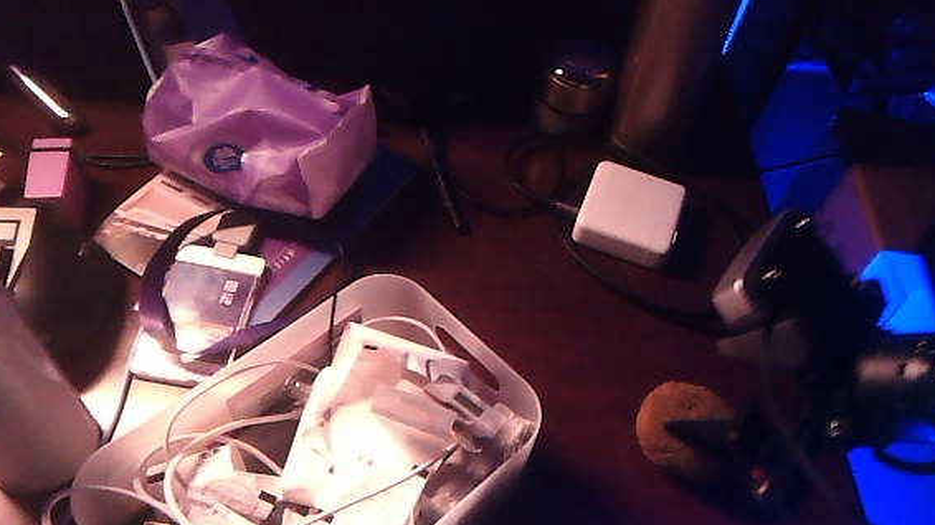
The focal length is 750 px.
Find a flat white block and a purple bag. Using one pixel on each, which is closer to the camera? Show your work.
Flat white block: at (631, 212), depth ≈ 60.6 cm
Purple bag: at (253, 129), depth ≈ 52.4 cm
Depths: 52.4 < 60.6
Closer: purple bag
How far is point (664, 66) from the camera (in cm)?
59.4
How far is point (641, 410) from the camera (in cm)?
50.8
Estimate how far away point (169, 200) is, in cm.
56.5
